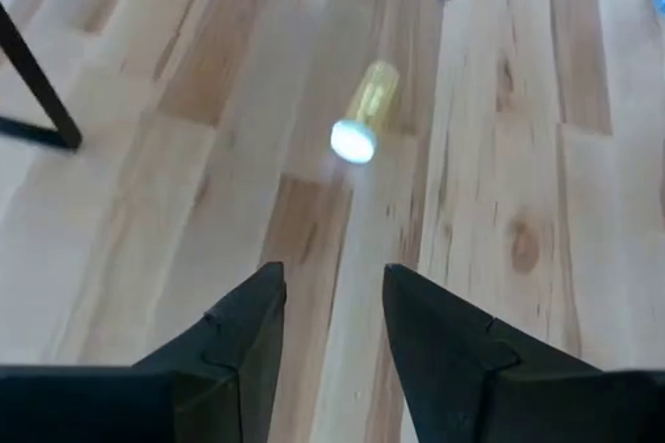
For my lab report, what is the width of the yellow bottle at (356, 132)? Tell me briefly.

Approximately 2.5 cm.

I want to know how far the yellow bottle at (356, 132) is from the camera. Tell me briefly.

Roughly 24.9 cm.

